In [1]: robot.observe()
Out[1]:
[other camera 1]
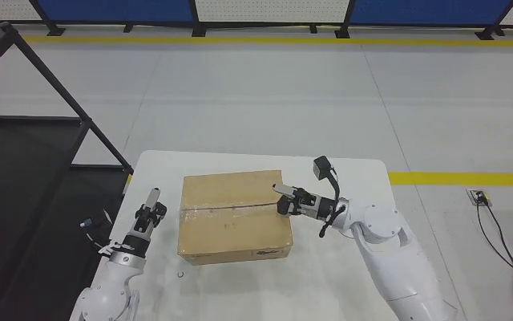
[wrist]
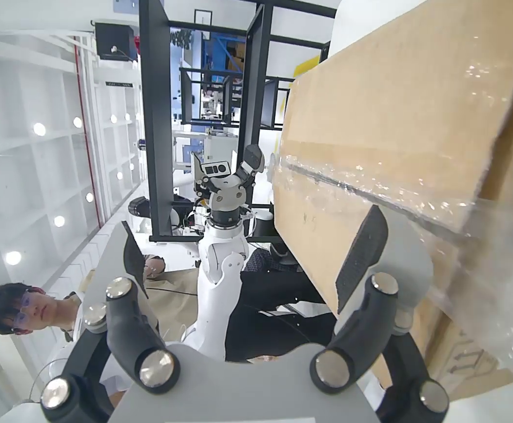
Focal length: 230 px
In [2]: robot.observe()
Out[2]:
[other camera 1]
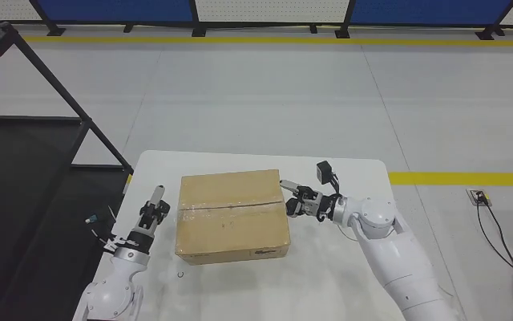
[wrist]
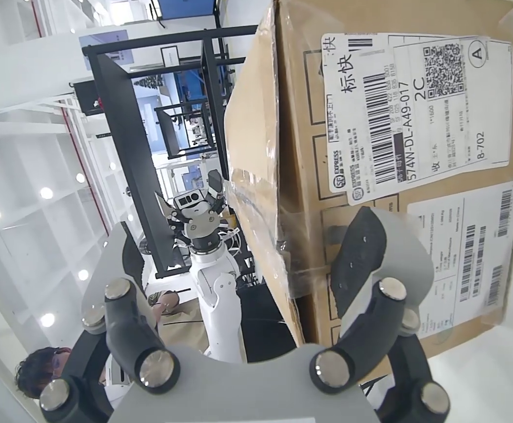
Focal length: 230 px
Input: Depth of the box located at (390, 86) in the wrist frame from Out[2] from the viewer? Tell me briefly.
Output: About 0.105 meters.
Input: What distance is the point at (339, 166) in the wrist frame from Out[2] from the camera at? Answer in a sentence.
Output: It's 0.112 meters away.
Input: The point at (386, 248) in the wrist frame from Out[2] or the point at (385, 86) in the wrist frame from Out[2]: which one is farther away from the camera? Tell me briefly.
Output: the point at (385, 86) in the wrist frame from Out[2]
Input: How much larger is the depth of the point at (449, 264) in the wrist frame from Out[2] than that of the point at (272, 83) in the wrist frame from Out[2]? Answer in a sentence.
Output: The gap is 0.042 meters.
